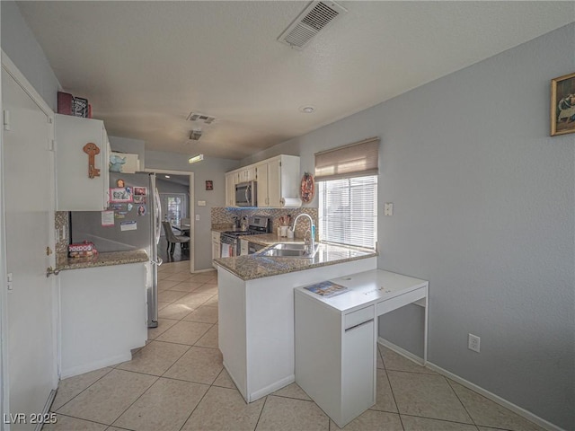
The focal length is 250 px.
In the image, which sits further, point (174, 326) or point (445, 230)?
point (174, 326)

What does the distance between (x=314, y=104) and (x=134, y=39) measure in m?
1.60

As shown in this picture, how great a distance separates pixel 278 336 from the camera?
1918 mm

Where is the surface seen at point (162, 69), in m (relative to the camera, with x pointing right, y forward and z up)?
(-0.96, 1.94, 1.12)

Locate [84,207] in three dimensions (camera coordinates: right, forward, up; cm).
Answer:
(-164, 205, 6)

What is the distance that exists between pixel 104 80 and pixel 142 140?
2.06 meters

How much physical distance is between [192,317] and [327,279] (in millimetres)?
1896

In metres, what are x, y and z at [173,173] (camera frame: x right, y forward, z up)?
(-2.21, 4.94, 0.81)

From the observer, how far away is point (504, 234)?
173 cm

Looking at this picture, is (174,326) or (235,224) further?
(235,224)

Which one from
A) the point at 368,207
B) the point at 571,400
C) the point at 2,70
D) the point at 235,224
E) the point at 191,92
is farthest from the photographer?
the point at 235,224

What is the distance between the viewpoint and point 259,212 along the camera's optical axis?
5.00 metres

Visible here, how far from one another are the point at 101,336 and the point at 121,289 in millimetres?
400

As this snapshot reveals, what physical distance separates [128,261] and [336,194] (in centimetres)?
234

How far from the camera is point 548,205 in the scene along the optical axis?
1.54m

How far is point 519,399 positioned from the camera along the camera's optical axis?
167 cm

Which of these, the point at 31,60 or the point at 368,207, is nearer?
the point at 31,60

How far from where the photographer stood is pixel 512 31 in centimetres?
153

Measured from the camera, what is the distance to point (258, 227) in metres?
4.80

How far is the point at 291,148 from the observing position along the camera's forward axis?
3.91m

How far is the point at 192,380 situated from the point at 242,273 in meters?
1.01

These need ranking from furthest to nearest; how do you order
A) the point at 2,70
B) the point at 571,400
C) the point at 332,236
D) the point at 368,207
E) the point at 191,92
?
the point at 332,236, the point at 368,207, the point at 191,92, the point at 571,400, the point at 2,70

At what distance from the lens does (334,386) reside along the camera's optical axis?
63.7 inches
